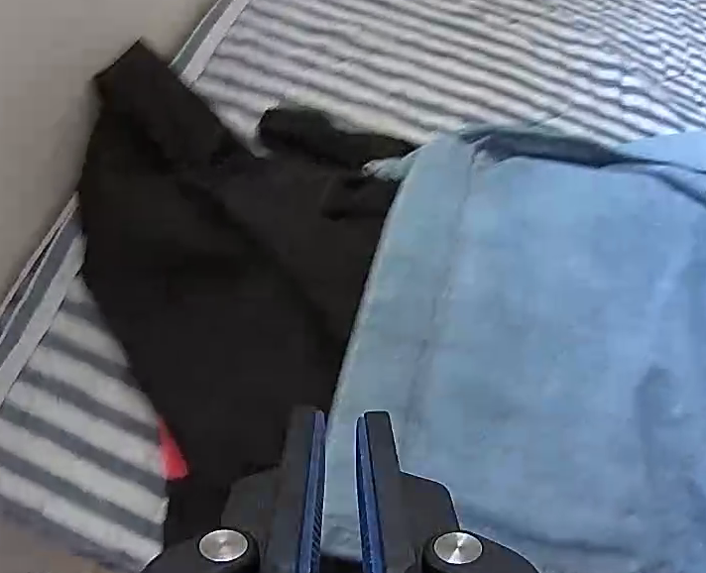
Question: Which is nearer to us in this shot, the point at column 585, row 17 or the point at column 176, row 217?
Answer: Pretty sure it's the point at column 176, row 217.

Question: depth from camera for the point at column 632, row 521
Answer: Close to 239 mm.

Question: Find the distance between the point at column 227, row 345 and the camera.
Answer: 265 mm, roughly.

